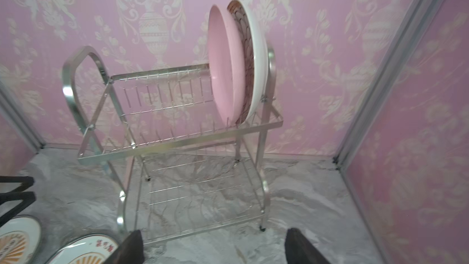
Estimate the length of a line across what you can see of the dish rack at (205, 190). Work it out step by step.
Real size ≈ 40.8 cm
Edge pixels: (171, 239), (172, 67)
Size in pixels = sqrt((172 - 171)^2 + (239 - 67)^2) = 172 px
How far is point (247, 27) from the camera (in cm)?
26.1
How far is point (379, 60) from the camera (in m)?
0.482
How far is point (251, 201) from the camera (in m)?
0.557
